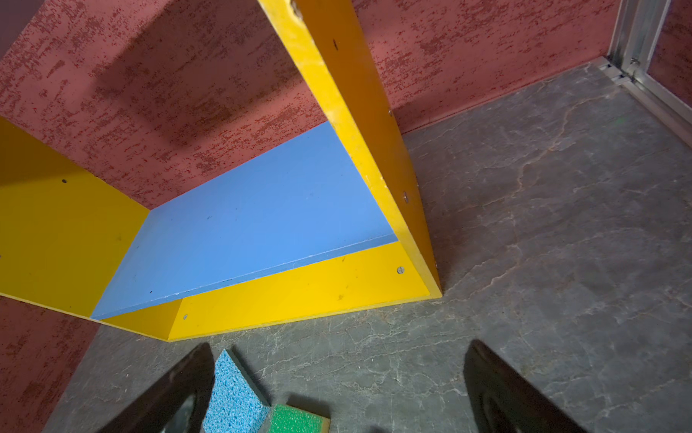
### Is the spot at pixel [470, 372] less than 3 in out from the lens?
nope

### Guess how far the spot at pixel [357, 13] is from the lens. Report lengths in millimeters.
365 mm

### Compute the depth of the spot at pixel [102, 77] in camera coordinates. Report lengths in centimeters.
43.9 cm

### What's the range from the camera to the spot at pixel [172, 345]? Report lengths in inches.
18.9 in

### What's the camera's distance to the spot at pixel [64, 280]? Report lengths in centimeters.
36.8 cm

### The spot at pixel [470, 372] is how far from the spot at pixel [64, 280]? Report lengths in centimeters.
54.3 cm

